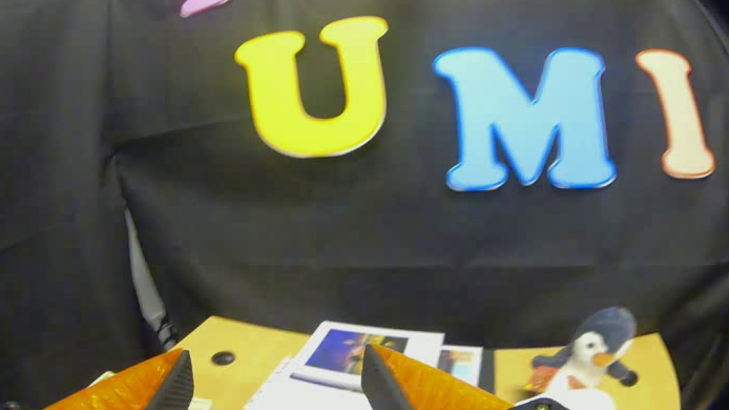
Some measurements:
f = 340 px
Q1. what is distance of the booth at (329, 248) to the camera
Use inches. Leave out the unit.
A1. 29.9

Q2. Let me know how far beyond the surface at (425, 126) the surface at (85, 227) sits along the viewing direction. Use inches. Leave out the unit.
A2. 3.9

Q3. Say which is more distant from the camera: the surface at (495, 361) or the surface at (107, 339).
A3. surface at (107, 339)

Q4. camera to the surface at (168, 331) distance pls
Use inches. Leave out the unit.
A4. 40.4

Q5. How far away from the viewer does the surface at (399, 67) sit, in inches? Leave out the unit.
A5. 25.4

Q6. i need the depth for the surface at (303, 67)
Use inches. Leave out the unit.
A6. 27.3

